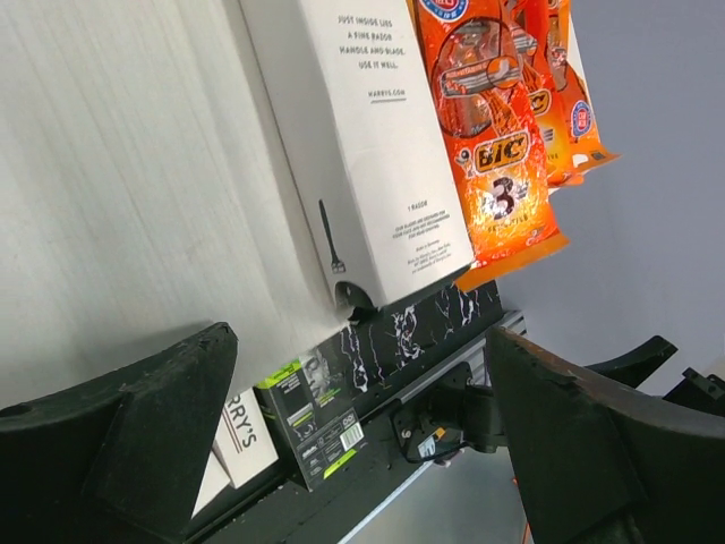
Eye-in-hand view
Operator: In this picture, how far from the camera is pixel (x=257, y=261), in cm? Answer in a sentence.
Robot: The camera depth at pixel (x=257, y=261) is 16.1 cm.
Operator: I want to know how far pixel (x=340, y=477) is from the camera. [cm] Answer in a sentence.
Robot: Pixel (x=340, y=477) has a depth from the camera of 59.5 cm.
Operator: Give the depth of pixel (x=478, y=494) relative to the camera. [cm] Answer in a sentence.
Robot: In this image, the depth of pixel (x=478, y=494) is roughly 78.4 cm.
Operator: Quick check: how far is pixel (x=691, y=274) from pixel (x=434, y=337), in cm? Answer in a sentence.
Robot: Pixel (x=434, y=337) lies at a distance from pixel (x=691, y=274) of about 40.5 cm.
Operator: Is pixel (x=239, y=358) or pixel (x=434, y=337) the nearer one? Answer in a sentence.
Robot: Of pixel (x=239, y=358) and pixel (x=434, y=337), the one in front from the camera's view is pixel (x=239, y=358).
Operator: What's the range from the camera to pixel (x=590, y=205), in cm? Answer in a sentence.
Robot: Seen from the camera, pixel (x=590, y=205) lies at a depth of 74.7 cm.
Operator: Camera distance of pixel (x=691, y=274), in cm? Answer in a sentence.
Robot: Relative to the camera, pixel (x=691, y=274) sits at a depth of 66.9 cm.
